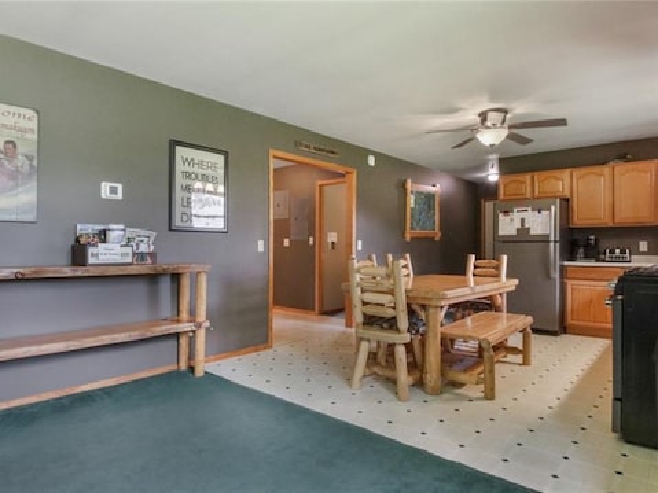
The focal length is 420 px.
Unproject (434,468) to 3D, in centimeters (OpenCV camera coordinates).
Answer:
(49, 103, 197)

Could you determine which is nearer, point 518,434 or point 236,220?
point 518,434

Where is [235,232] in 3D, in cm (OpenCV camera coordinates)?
(-88, -13, 400)

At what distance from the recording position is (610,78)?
3229 millimetres

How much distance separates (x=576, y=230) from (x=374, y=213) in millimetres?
2635

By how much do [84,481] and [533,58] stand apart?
3.54 meters

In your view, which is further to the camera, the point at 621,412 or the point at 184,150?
the point at 184,150

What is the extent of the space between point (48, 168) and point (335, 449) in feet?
8.37

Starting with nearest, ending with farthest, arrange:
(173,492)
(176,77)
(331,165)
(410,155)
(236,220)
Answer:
(173,492), (176,77), (236,220), (331,165), (410,155)

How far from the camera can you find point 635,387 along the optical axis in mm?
2175

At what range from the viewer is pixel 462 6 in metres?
2.28

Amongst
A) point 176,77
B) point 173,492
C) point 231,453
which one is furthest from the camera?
point 176,77

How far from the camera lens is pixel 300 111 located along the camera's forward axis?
4.08m

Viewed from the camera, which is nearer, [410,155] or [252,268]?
[252,268]

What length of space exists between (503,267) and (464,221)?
13.0 feet

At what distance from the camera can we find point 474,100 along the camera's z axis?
3.69 metres

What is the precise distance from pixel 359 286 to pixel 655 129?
13.2 ft

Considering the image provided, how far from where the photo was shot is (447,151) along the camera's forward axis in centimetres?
563

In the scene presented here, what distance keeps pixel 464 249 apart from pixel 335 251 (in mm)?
2703

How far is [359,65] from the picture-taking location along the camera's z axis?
302cm

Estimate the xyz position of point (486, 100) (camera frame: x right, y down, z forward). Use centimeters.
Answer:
(138, -127, 370)

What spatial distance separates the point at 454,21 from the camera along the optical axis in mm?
2426

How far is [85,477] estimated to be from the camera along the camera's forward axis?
191 cm
